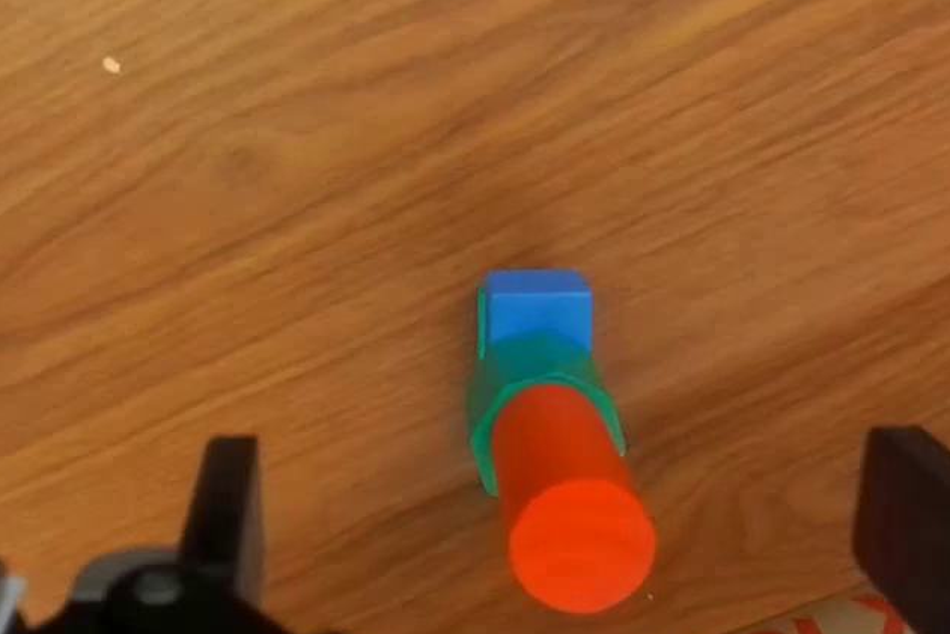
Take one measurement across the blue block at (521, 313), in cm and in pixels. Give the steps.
Actual size: about 3.2 cm
Opposite edges: (479, 313), (592, 313)
Size in pixels = 592 - 479 = 113 px
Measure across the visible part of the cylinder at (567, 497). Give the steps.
Actual size: about 2.8 cm
Opposite edges: (506, 526), (626, 471)
Size in pixels = sqrt((626 - 506)^2 + (526 - 471)^2) = 132 px
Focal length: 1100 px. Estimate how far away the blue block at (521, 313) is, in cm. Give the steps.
Depth = focal length * actual size / size in pixels = 1100 * 3.2 / 113 = 31.2 cm
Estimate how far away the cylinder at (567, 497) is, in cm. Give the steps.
Depth = focal length * actual size / size in pixels = 1100 * 2.8 / 132 = 23.3 cm
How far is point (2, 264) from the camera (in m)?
0.369
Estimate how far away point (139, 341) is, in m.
0.374
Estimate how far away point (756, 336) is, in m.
0.359
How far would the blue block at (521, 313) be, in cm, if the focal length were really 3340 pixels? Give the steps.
Depth = focal length * actual size / size in pixels = 3340 * 3.2 / 113 = 94.6 cm
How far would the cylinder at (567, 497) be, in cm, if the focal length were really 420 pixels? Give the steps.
Depth = focal length * actual size / size in pixels = 420 * 2.8 / 132 = 8.9 cm
